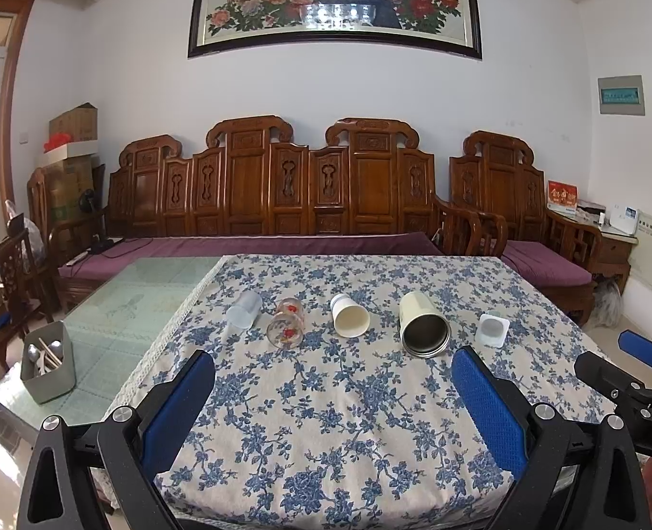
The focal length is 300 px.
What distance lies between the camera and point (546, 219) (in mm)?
1469

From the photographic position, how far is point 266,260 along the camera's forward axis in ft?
3.075

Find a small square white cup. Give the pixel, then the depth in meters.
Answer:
(493, 330), 0.508 meters

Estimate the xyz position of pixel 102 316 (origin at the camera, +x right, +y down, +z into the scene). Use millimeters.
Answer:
(-587, 132, 602)

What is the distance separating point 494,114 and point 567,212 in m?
0.806

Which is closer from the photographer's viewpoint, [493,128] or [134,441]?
[134,441]

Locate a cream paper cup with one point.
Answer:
[349,316]

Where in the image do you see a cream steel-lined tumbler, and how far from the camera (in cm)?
[423,324], 52.3 cm

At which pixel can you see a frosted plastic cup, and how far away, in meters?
[245,309], 0.577 meters

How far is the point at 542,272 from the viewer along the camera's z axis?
1.031m

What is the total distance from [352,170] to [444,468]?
4.850 ft

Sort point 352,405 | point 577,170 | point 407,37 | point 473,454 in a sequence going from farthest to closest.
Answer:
point 577,170, point 407,37, point 352,405, point 473,454

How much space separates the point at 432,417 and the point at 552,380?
0.855 ft

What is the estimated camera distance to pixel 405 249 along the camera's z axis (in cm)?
138.1

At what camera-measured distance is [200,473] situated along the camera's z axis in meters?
0.277

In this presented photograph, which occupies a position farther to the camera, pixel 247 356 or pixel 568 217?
pixel 568 217

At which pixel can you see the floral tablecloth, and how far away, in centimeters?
[335,412], 39.2 centimeters

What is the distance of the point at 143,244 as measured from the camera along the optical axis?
1.478 metres

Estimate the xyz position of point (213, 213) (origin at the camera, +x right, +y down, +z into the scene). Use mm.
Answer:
(-651, -295, 1601)

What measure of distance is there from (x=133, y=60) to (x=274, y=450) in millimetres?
2338

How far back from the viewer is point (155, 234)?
1.629 meters

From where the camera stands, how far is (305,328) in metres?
0.594
